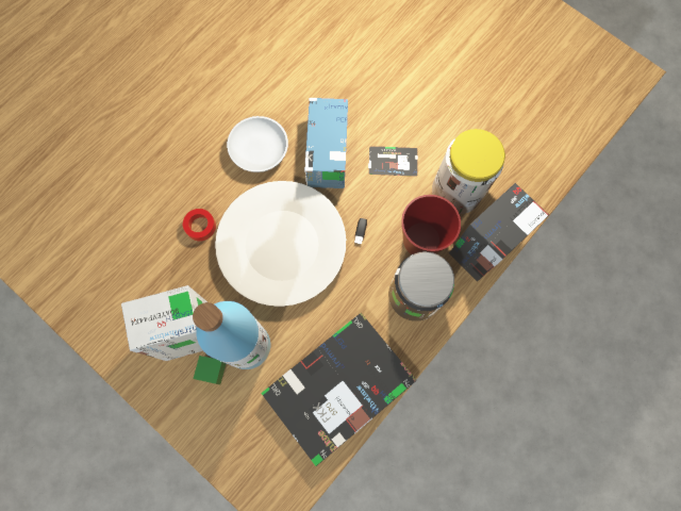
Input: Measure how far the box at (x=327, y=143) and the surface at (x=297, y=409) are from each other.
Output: 42.6 cm
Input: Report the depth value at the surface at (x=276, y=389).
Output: 86.4 cm
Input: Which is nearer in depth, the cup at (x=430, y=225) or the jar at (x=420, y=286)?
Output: The jar
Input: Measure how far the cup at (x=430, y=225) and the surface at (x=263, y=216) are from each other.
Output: 28.5 cm
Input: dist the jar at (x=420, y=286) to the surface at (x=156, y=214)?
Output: 47.1 cm
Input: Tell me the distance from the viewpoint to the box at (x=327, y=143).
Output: 92.3 cm
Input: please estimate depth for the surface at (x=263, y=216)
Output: 96.0 cm
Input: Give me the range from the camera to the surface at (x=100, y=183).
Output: 97.6 cm
